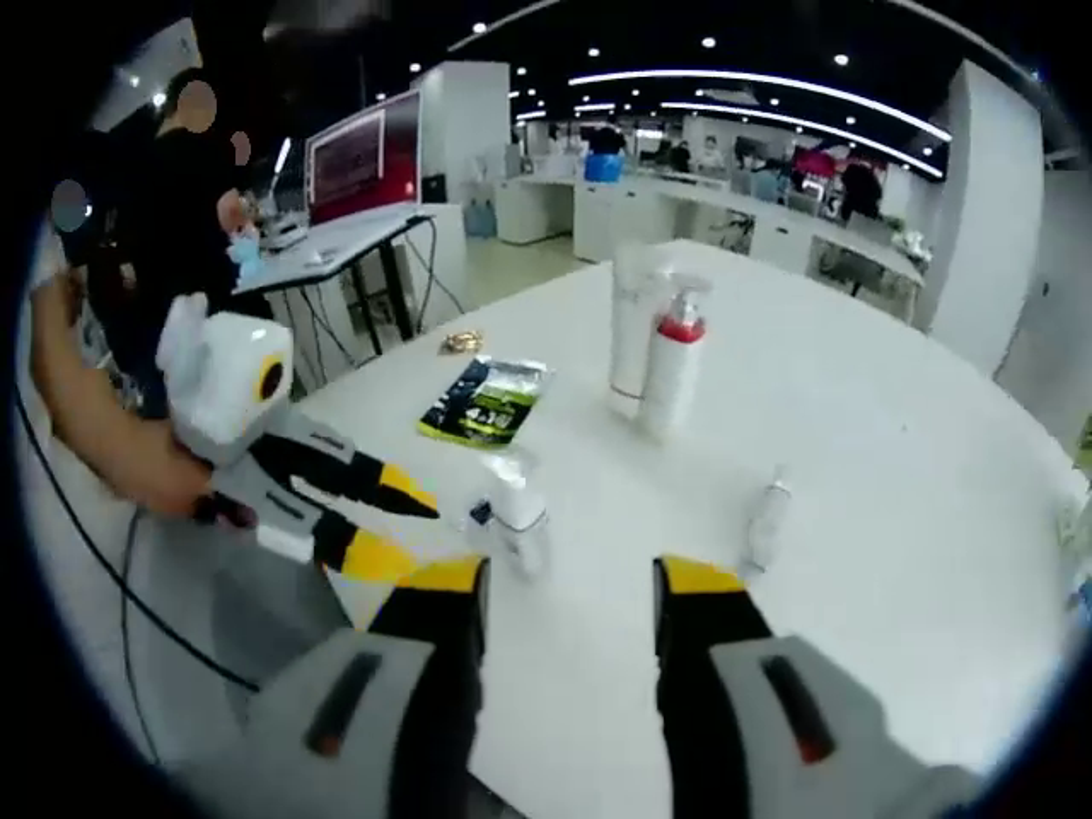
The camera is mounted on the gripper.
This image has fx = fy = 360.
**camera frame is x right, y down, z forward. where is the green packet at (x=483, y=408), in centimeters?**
(-9.6, 1.0, 40.1)

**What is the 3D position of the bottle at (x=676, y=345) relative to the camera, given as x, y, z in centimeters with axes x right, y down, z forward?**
(9.1, -4.6, 29.0)

